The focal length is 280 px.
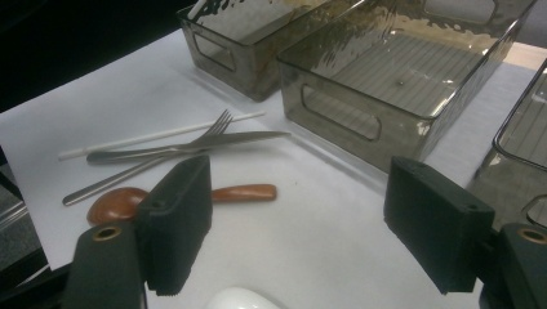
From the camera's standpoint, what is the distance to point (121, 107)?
37.6 centimetres

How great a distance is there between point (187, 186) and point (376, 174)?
21.8 centimetres

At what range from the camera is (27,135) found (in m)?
0.359

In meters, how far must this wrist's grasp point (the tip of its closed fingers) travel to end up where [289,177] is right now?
0.158

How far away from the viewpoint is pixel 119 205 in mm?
254

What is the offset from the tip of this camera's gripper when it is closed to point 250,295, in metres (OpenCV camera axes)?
(-0.024, 0.093, 0.085)

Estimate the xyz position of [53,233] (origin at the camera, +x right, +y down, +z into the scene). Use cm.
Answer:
(-20.5, 7.4, 26.0)

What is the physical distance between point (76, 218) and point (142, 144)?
9.9cm

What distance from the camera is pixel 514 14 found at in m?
0.321

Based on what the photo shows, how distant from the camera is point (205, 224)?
90 millimetres

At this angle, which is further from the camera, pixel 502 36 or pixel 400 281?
pixel 502 36

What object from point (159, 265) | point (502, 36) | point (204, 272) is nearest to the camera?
point (159, 265)

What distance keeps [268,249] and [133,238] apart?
175 mm

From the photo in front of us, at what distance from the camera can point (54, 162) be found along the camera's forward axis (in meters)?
0.321

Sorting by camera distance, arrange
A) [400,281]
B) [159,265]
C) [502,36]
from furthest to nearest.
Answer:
[502,36] → [400,281] → [159,265]

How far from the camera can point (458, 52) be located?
36.5 cm

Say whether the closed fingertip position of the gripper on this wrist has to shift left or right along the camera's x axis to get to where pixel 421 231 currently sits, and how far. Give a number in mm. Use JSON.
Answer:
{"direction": "right", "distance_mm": 34}

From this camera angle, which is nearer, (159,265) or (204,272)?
(159,265)

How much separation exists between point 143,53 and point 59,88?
0.446 ft

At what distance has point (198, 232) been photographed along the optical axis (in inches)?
3.25

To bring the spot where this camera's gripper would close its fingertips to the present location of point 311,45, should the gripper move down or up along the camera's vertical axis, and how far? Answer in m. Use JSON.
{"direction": "up", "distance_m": 0.124}

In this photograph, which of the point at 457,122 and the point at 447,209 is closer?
the point at 447,209

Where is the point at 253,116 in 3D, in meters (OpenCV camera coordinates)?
(-0.023, -0.046, 0.334)

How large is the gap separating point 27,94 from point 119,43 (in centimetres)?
16.9

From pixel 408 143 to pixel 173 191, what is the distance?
19.6cm

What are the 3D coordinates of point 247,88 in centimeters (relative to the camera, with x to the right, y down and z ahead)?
(-3.2, -8.2, 34.4)

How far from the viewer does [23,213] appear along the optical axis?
109.4 centimetres
